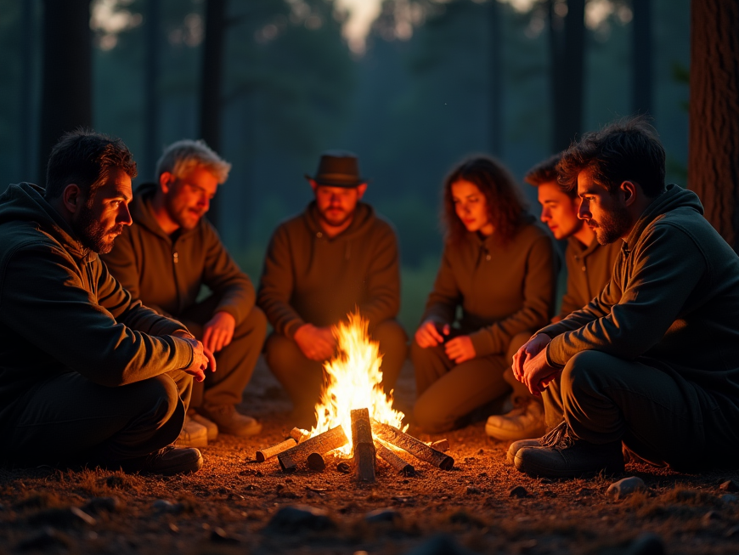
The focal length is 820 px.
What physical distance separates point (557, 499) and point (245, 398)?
383 centimetres

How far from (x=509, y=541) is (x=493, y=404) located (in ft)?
10.3

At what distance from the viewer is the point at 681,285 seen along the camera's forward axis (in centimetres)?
386

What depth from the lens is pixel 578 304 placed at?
5683 millimetres

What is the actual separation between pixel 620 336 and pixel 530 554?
136 centimetres

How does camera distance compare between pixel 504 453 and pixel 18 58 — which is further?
pixel 18 58

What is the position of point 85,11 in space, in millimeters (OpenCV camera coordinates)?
(-2932, -2743, 8357)

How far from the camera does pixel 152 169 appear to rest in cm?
2308

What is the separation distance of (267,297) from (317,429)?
155 cm

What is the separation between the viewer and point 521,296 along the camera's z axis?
6.03m

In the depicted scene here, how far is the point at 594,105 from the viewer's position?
45.3 meters

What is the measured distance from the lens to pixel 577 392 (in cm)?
393

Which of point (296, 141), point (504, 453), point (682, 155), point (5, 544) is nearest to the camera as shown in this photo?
point (5, 544)

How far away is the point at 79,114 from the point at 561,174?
5508 mm

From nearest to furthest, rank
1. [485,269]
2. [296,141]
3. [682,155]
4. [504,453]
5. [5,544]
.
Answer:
[5,544] → [504,453] → [485,269] → [682,155] → [296,141]

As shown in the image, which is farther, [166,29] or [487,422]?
[166,29]

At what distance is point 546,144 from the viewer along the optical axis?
36662 mm

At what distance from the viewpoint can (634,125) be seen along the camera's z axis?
14.3 feet

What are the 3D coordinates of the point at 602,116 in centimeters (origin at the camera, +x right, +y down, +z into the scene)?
(1258, -866, 4422)

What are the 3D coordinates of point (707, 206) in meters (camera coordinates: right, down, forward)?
(2.61, -0.55, 6.36)

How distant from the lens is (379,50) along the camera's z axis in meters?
63.0

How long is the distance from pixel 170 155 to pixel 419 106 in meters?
43.2

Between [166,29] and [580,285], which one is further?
[166,29]
